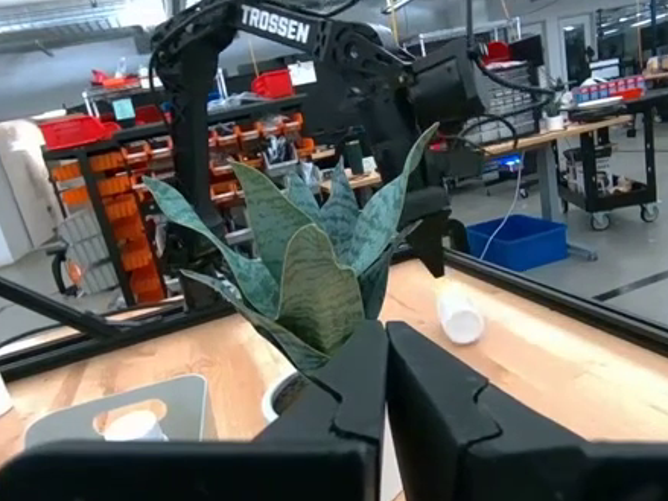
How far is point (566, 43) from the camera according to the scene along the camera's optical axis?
4.477 metres

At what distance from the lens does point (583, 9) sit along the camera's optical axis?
4422mm

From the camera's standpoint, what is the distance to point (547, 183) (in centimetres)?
306.3

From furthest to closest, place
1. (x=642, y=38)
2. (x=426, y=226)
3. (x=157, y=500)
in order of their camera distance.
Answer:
(x=642, y=38) → (x=426, y=226) → (x=157, y=500)

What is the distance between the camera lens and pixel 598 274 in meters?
2.552

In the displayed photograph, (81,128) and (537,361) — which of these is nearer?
(537,361)

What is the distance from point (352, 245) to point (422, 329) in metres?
0.280

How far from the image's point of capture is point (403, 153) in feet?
1.689

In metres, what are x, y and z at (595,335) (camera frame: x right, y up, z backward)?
(0.253, -0.082, -0.471)

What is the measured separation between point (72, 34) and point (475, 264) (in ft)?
16.266

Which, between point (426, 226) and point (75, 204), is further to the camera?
point (75, 204)

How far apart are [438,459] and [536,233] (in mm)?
3060

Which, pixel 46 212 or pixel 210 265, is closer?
pixel 210 265

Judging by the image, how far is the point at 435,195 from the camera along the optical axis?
465mm

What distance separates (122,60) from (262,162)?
325.8 cm

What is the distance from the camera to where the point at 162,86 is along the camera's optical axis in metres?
0.636

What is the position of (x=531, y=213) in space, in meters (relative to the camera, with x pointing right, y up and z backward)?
(1.354, 0.249, -3.358)

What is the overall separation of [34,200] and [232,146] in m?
3.610

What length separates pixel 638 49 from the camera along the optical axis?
446.9 cm

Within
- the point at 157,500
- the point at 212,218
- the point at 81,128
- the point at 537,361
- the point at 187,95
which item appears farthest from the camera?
the point at 81,128

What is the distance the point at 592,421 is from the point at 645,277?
8.051 ft

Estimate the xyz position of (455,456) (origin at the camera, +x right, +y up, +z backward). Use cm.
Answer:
(1.5, -2.5, -6.0)

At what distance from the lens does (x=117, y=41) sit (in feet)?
15.216
